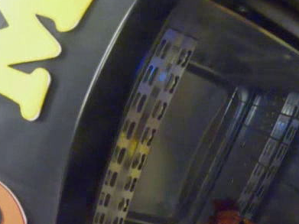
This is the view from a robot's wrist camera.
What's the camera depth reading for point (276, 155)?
roughly 18.2 centimetres
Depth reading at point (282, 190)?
roughly 16.4 centimetres
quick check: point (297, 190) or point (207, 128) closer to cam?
point (297, 190)
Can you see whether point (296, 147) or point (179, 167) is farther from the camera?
point (179, 167)
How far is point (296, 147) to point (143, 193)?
roughly 20.4 centimetres
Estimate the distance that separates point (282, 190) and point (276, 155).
roughly 3.5 centimetres
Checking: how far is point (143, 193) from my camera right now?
roughly 30.2 centimetres
